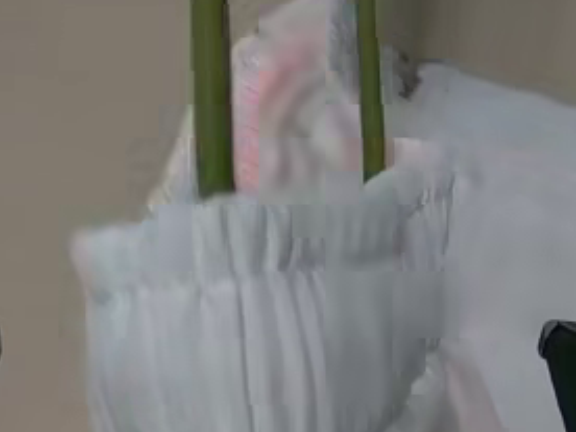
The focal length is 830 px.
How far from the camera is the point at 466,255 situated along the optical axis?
0.876ft

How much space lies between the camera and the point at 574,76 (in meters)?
0.297

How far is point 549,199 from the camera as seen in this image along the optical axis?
264 millimetres

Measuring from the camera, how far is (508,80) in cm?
30.6

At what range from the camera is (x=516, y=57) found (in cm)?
31.1

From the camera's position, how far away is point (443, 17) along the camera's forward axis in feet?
1.098

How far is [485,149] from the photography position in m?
0.277

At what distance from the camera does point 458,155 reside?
0.281 meters
